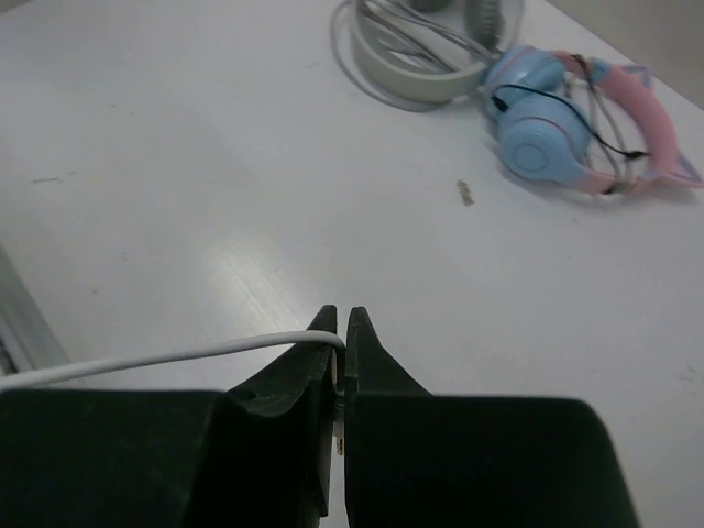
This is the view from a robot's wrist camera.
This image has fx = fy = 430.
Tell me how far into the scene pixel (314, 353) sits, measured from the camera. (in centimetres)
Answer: 9.9 cm
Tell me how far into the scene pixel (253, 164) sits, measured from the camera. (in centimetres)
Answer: 44.8 cm
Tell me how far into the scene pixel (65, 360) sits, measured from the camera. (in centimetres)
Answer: 36.2 cm
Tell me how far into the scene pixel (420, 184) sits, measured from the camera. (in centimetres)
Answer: 44.7 cm
